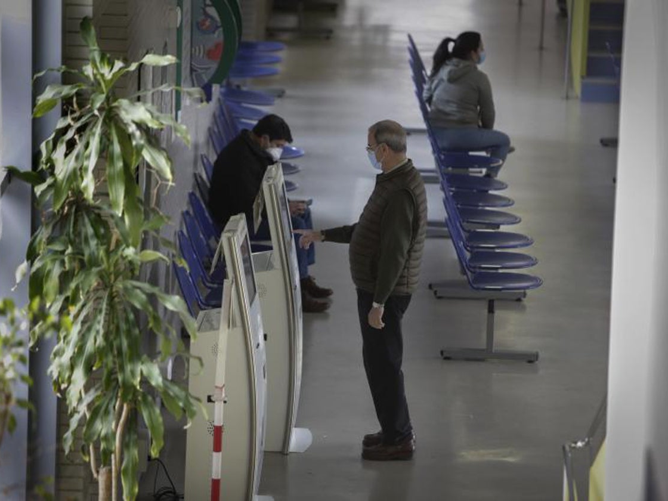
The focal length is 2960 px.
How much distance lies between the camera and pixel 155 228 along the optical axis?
9484 millimetres

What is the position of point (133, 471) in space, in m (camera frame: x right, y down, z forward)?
(-0.65, 0.72, 9.65)

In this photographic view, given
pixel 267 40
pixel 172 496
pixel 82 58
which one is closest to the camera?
pixel 82 58

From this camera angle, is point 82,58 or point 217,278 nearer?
point 82,58

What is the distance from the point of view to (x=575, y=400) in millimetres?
16126

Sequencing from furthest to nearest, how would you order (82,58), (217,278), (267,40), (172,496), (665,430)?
(267,40) → (217,278) → (172,496) → (82,58) → (665,430)

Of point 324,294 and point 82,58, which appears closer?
point 82,58

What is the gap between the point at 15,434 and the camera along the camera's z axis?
10991 mm

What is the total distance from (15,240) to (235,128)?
497 inches

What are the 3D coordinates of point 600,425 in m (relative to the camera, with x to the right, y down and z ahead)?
(1.04, 0.68, 11.51)

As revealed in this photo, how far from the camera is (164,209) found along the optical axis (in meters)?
15.7

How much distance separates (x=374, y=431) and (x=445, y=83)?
7.33 m

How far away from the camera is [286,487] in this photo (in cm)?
1374

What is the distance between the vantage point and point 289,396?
1434 centimetres

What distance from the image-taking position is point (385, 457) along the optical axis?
1442 cm

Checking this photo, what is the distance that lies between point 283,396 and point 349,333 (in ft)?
12.8

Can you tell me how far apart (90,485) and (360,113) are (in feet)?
60.5

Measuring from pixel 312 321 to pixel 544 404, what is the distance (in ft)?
9.72

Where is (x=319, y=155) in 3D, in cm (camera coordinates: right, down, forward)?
(-13, -86, 2686)

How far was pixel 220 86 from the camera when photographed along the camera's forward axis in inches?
1008

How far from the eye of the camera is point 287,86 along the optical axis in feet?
107

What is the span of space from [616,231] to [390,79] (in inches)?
951

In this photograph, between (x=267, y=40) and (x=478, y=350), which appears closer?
(x=478, y=350)
